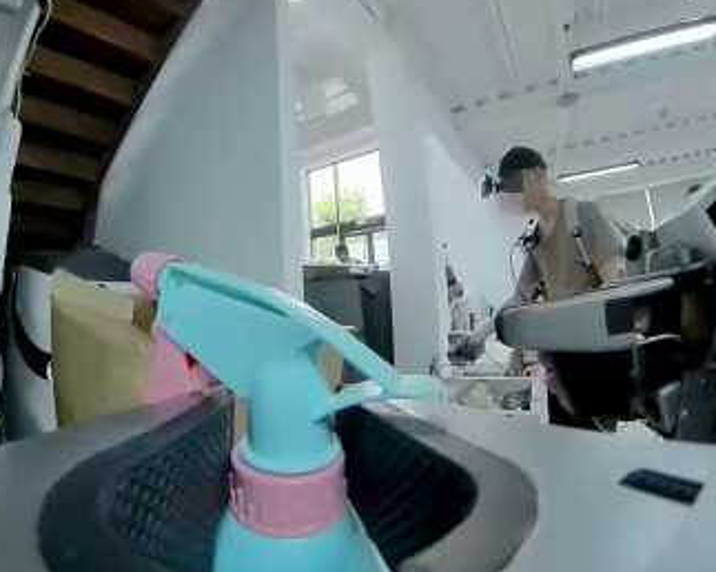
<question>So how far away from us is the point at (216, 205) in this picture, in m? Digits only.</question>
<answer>1.201</answer>
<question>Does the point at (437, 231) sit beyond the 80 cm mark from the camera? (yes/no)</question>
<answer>yes</answer>
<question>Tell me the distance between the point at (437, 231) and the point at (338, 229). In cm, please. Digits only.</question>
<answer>221.7</answer>
